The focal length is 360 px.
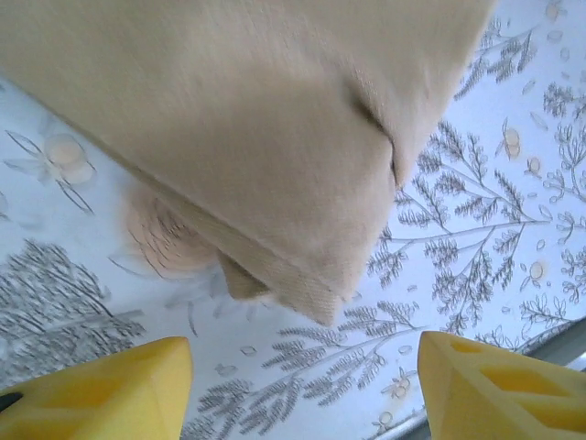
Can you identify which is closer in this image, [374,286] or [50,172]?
[50,172]

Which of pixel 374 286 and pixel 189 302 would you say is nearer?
pixel 189 302

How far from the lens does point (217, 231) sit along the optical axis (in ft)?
0.334

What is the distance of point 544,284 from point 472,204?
0.064 meters

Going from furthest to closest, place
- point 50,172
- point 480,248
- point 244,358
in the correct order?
point 480,248 > point 244,358 > point 50,172

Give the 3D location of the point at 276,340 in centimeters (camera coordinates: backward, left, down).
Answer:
(-13.7, 0.8, 4.6)

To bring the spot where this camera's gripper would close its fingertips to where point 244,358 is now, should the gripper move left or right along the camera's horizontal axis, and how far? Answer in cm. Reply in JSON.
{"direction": "left", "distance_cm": 2.1}

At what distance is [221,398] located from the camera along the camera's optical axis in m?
0.131

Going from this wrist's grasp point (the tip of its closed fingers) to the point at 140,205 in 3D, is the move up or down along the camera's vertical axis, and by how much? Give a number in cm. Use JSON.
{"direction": "up", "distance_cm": 3.9}

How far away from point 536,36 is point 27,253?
0.243m

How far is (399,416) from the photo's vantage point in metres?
0.156

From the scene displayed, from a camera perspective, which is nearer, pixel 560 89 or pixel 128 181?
pixel 128 181

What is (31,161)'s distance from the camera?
0.111 meters

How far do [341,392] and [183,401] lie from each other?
3.06 inches

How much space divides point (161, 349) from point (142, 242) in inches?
1.98

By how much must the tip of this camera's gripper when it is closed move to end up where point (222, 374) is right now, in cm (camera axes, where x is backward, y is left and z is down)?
(-3.7, 2.9, 2.2)

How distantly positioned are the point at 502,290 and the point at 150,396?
16.7 centimetres

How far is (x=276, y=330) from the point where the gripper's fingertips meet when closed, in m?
0.045

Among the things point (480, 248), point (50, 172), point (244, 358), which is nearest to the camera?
point (50, 172)

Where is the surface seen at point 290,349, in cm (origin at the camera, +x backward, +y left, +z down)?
(-13.9, 0.2, 5.0)

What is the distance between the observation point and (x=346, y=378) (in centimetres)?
14.7

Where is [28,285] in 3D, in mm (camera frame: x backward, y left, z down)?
(-111, 84, 20)

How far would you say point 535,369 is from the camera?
0.070m

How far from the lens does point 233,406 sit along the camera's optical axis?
0.132 meters

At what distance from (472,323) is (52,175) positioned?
0.598ft

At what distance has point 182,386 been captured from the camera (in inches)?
3.50

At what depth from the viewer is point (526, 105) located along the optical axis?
0.179m
